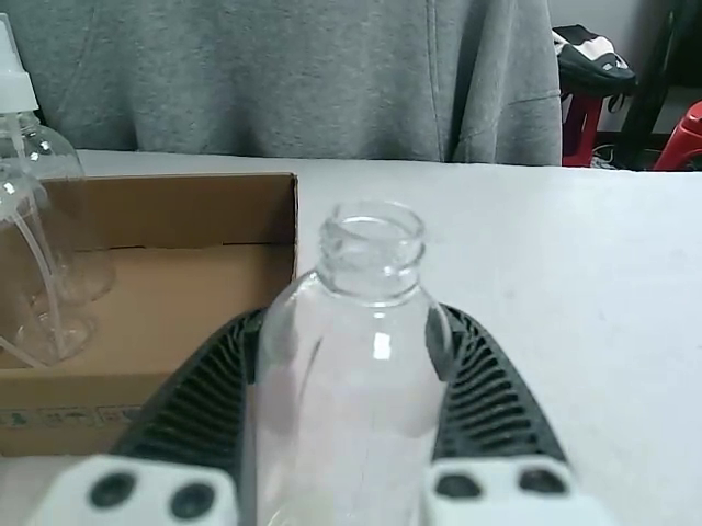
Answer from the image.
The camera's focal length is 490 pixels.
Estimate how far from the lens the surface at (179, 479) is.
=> approx. 7.6 centimeters
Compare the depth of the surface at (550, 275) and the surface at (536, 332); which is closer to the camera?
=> the surface at (536, 332)
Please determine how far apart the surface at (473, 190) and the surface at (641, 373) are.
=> approx. 26.1 centimeters
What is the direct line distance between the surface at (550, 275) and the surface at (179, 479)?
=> approx. 36.9 centimeters
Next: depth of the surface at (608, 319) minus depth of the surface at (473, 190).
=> approx. -16.5 centimeters
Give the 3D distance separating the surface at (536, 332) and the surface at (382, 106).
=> approx. 31.6 centimeters
